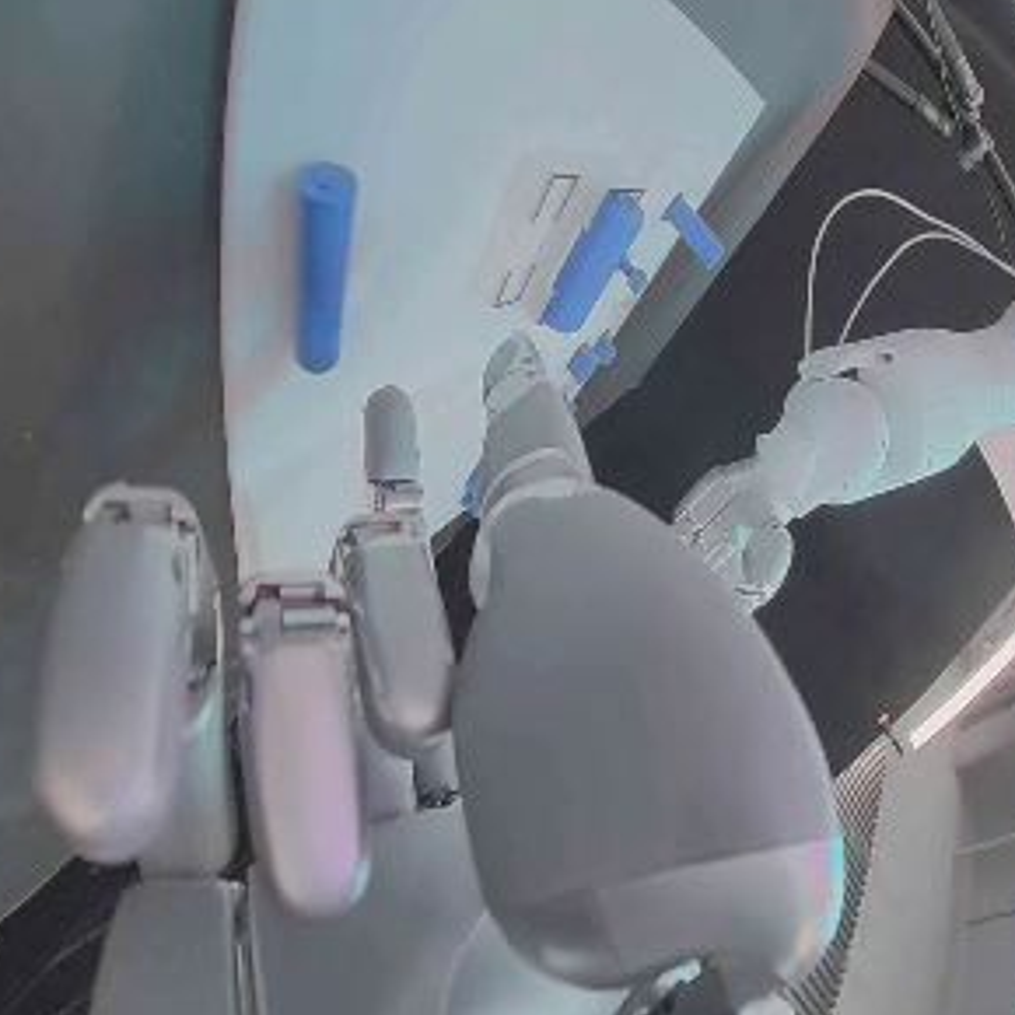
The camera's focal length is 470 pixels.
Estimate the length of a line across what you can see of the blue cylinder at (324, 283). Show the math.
True size ≈ 4.8 cm
Endpoints: (323, 372), (327, 166)
Size in pixels = √((327 − 323)² + (372 − 166)²) = 206 px
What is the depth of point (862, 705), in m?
0.93
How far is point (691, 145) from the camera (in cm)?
23.1
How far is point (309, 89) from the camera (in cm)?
8.0
